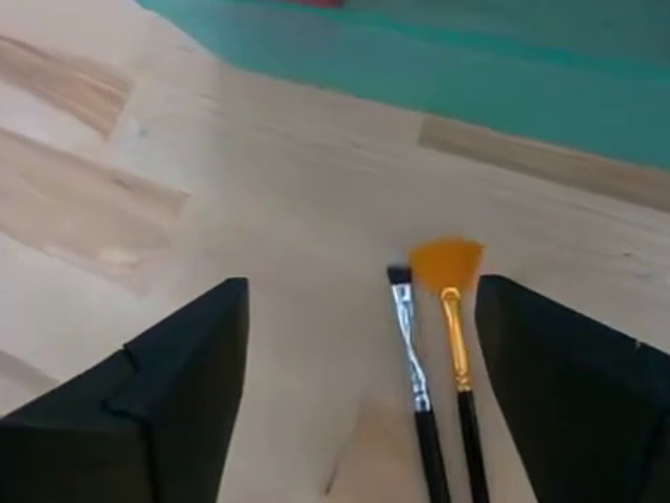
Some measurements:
The lateral shift required before the jaws line up with the paintbrush seen at x=446, y=259 is 31 millimeters right.
I need to move sideways to line up with the silver ferrule seen at x=400, y=289, and the move is 16 millimeters right.
